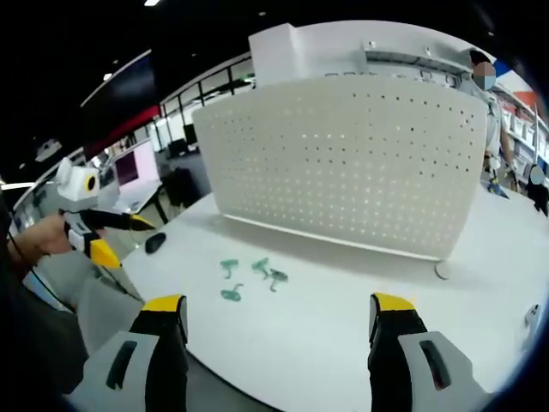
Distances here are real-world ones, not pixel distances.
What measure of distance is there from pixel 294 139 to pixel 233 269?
31.9 cm

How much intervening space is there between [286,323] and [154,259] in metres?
0.45

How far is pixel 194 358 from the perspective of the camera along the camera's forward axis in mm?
221

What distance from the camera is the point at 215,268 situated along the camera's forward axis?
1.363ft

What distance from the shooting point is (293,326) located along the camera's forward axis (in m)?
0.27

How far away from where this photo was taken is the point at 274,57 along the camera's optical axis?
77.36 inches

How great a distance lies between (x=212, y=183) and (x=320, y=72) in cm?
259.0

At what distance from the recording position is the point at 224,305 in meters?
0.32

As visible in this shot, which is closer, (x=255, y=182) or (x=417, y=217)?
(x=417, y=217)

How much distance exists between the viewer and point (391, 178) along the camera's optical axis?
0.946 feet

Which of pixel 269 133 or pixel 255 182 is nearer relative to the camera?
pixel 269 133

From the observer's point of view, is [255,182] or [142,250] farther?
[142,250]

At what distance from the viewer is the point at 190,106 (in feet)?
12.67

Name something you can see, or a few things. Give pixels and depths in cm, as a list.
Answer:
- white perforated mounting plate [343,163]: 32.7 cm
- white table [317,318]: 27.6 cm

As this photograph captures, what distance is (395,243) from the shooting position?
35.0 centimetres

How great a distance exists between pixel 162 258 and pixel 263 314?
37.0 centimetres

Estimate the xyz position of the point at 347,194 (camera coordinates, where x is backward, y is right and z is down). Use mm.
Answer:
(-355, 144, -37)

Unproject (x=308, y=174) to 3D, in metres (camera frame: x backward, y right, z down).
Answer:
(-0.378, 0.065, -0.080)
